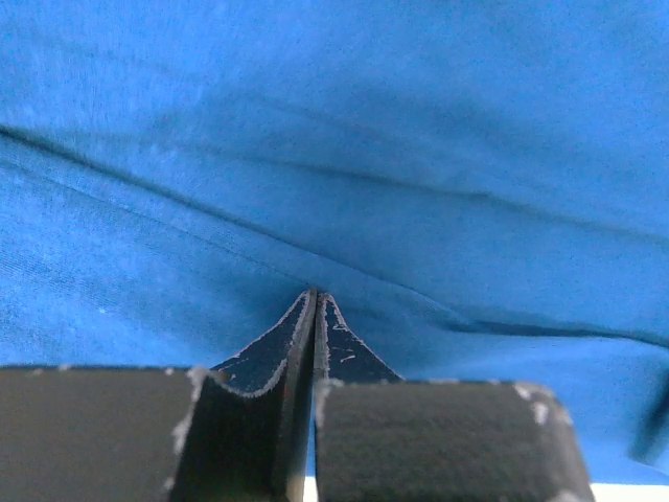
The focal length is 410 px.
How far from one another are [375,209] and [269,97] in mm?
54

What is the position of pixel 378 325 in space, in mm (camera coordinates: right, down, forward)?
(19, 30, 172)

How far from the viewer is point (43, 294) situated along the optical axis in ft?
0.44

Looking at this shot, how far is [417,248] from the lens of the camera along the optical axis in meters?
0.16

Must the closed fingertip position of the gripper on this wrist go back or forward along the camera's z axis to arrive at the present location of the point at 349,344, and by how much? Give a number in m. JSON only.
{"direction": "back", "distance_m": 0.053}

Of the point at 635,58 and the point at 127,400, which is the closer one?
the point at 127,400

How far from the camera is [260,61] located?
121 mm

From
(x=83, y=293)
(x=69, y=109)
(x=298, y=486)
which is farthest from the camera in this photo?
(x=83, y=293)

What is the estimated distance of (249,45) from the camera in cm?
11.9

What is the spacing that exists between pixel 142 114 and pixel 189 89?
0.01 meters

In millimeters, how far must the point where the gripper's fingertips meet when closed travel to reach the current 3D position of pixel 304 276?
11

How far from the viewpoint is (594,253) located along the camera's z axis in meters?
0.18

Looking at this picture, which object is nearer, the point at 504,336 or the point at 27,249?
the point at 27,249

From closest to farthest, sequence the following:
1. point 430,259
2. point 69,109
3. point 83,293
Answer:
point 69,109
point 83,293
point 430,259

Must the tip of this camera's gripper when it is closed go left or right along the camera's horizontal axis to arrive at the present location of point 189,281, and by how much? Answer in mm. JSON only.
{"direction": "left", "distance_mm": 44}

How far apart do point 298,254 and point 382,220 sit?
34mm

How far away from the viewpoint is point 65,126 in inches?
4.53

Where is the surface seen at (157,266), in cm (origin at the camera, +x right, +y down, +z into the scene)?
(-6.0, 0.4, 13.8)

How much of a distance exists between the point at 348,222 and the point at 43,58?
103mm

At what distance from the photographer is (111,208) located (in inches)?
5.16

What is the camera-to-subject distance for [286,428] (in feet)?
0.20

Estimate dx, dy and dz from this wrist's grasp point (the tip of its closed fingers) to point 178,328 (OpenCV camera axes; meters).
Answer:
(-0.051, 0.010, 0.001)

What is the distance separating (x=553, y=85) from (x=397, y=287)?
9.3 cm

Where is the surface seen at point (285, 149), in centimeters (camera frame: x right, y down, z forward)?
(-1.5, -3.3, 12.9)

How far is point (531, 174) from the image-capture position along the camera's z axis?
15.4 centimetres

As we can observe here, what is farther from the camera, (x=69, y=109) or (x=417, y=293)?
(x=417, y=293)

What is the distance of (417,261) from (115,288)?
11.1 cm
